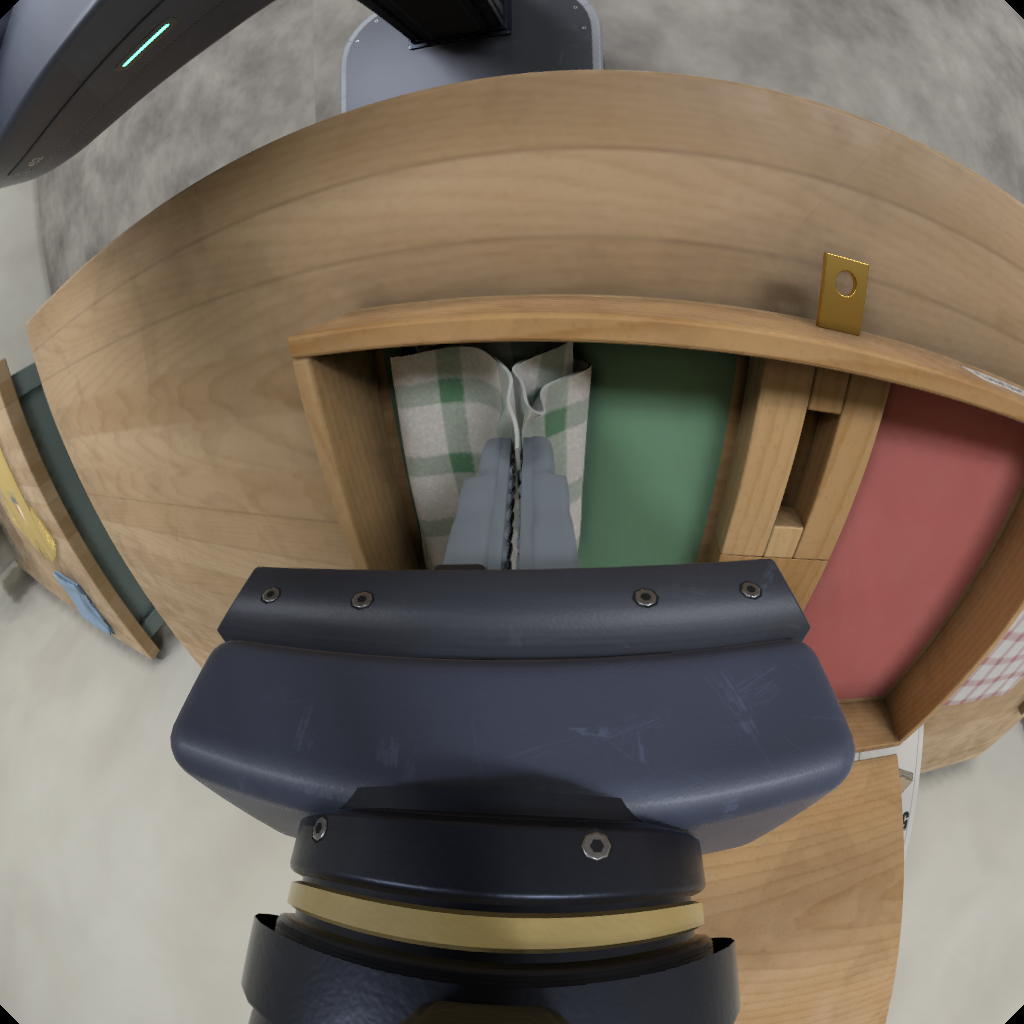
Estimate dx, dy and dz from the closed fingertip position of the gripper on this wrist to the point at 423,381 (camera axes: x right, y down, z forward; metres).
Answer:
(-0.043, -0.039, 0.022)

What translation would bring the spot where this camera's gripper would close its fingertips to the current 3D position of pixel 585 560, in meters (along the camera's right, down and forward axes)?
(0.041, 0.048, 0.086)

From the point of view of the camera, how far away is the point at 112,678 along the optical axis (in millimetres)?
679

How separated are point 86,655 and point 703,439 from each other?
4.760 ft

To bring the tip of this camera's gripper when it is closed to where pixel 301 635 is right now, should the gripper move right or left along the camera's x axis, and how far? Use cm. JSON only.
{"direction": "left", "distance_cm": 3.9}

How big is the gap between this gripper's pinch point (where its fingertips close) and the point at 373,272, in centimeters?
12.3

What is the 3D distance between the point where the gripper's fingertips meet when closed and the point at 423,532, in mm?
101

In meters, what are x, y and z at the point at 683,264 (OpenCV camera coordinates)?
(0.074, -0.107, 0.154)

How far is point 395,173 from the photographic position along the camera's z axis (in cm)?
15.0

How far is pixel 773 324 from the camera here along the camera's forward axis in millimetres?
123

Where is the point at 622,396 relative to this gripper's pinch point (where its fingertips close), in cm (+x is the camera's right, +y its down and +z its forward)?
(4.8, -3.3, 2.5)

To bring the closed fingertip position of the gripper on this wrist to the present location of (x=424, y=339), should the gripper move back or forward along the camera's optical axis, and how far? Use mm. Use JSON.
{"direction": "back", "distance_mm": 24}

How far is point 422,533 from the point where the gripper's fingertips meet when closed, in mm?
104

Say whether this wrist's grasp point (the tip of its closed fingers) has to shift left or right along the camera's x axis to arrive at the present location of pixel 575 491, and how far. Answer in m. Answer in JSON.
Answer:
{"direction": "right", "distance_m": 0.028}

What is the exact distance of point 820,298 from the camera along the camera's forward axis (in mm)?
125

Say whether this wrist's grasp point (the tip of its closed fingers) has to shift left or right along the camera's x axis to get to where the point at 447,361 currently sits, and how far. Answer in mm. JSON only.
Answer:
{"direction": "left", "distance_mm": 31}

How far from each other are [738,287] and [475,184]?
0.409ft

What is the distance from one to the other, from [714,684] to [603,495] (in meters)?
0.17

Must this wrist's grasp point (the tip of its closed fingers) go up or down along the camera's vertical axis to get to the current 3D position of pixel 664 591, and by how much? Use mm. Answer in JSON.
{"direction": "down", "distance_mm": 34}

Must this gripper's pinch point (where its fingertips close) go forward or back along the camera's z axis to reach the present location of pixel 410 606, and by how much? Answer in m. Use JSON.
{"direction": "back", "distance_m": 0.091}
